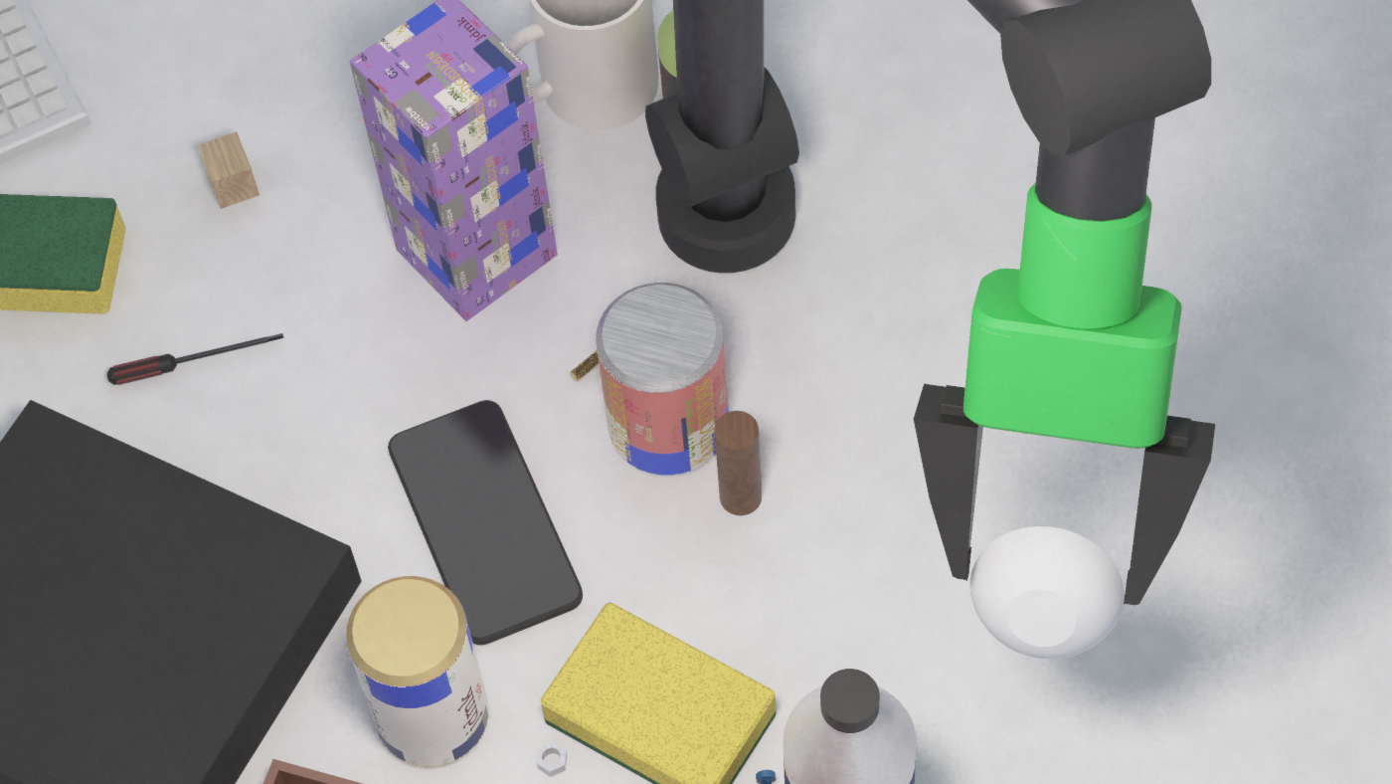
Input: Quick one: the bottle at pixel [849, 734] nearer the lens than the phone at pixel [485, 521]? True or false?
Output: True.
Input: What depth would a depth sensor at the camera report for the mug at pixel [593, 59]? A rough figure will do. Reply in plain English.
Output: Estimated at 6ft.
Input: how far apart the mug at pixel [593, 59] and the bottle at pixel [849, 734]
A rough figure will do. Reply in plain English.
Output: Roughly 2ft.
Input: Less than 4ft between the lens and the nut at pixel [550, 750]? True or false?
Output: False.
